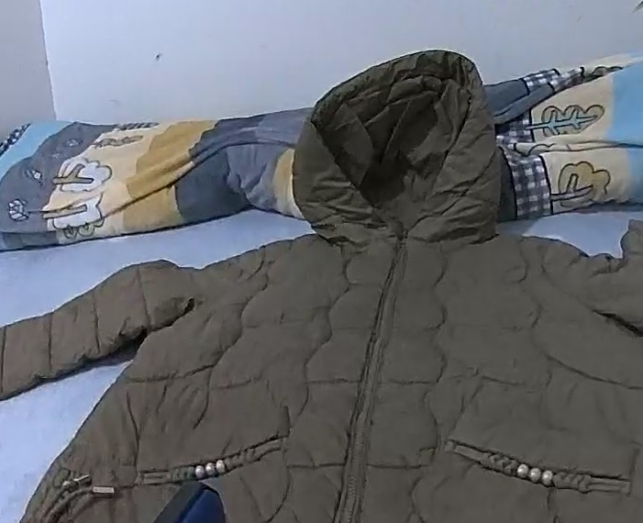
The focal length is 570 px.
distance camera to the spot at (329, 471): 39.0 cm.
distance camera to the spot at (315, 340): 54.7 cm.
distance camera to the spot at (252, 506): 37.2 cm.
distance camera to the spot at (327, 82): 128.4 cm.
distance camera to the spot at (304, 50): 126.1 cm.
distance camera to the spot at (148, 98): 138.7 cm.
